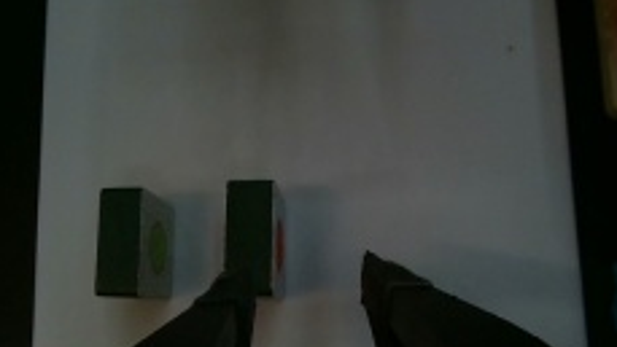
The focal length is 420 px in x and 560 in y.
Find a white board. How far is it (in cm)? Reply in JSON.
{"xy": [319, 76], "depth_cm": 22.1}
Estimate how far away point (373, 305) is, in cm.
13.4
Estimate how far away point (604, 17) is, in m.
0.20
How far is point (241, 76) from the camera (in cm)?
22.7
